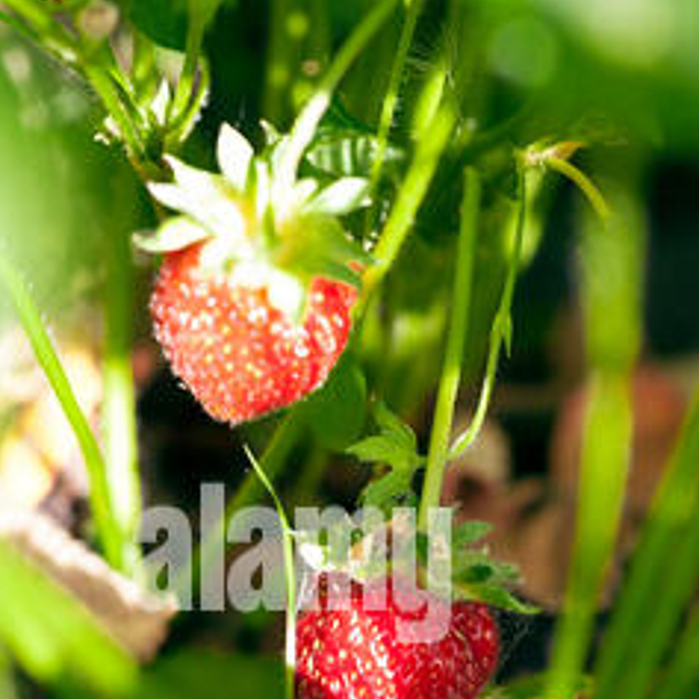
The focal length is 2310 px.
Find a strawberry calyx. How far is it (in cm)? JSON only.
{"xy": [420, 558], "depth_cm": 30.1}
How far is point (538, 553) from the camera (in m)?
0.402
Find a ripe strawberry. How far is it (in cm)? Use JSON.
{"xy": [252, 278], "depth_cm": 28.3}
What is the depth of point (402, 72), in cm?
31.0
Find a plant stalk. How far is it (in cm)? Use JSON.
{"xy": [452, 346], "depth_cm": 29.6}
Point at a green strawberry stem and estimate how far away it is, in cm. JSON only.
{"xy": [122, 378], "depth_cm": 35.7}
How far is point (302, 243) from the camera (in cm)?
28.0
